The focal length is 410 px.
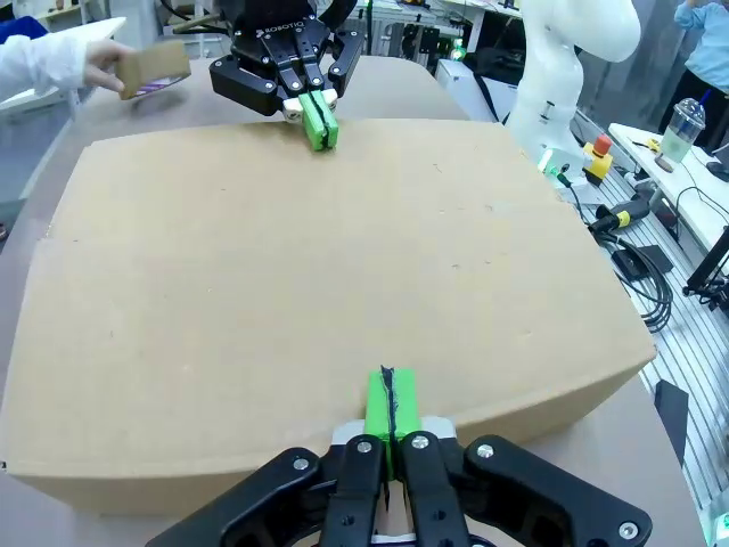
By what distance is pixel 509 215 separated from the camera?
0.800 ft

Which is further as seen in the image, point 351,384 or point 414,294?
point 414,294

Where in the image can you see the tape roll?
(154, 68)

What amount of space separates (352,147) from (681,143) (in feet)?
2.898

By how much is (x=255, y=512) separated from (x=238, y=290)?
0.366 feet

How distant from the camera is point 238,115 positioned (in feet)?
1.613

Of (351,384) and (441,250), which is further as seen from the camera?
(441,250)

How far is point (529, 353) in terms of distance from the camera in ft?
0.597

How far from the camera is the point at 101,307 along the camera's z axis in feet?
0.527

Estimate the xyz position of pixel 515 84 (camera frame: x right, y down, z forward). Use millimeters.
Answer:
(729, -1047, 1809)

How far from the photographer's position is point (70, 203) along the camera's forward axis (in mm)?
201

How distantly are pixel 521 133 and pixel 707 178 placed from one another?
27.47 inches

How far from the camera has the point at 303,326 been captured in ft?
0.567

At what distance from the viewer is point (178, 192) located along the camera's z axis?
20.9 cm

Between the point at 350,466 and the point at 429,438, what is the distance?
25mm

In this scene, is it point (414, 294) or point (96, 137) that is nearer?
point (414, 294)

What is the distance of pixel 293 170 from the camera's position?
245 millimetres

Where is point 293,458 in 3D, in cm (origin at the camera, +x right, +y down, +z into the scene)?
(-2.1, 4.5, 10.3)
